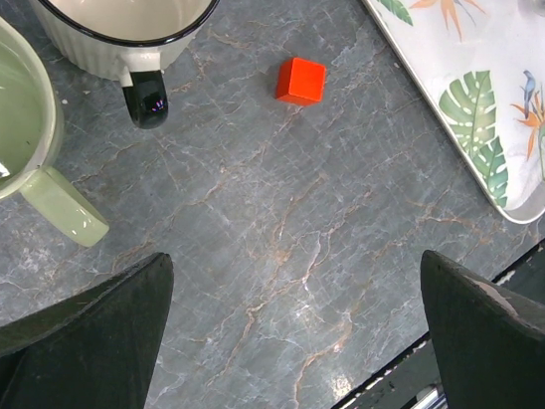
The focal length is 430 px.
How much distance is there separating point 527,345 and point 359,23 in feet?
1.003

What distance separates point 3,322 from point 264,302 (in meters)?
0.162

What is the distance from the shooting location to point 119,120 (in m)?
0.275

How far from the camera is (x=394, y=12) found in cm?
33.7

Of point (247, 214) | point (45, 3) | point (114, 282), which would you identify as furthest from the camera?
point (247, 214)

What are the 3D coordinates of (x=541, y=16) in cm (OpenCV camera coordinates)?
(25.7, -18.0, 39.2)

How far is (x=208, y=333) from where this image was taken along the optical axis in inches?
12.00

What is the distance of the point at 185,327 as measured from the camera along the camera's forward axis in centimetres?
29.9

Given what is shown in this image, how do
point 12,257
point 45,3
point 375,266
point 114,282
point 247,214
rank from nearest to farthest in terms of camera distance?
point 114,282 → point 45,3 → point 12,257 → point 247,214 → point 375,266

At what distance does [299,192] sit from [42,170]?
0.579 ft

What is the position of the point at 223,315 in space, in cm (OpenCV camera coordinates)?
(-3.5, 7.9, 30.8)

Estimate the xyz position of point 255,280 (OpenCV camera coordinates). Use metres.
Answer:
(-0.012, 0.055, 0.314)

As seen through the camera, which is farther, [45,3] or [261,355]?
[261,355]

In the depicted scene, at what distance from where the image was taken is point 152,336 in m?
0.129

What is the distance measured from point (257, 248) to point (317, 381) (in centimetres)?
12.2

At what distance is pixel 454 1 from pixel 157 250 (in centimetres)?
31.5

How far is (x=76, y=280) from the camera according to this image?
27.2cm

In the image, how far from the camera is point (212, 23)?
29.1cm

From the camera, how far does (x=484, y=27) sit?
0.369 m

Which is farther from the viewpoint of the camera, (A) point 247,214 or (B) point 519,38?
(B) point 519,38

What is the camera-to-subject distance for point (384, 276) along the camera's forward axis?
0.356 meters

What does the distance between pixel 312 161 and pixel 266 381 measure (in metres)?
0.169

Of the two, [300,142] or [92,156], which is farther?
[300,142]
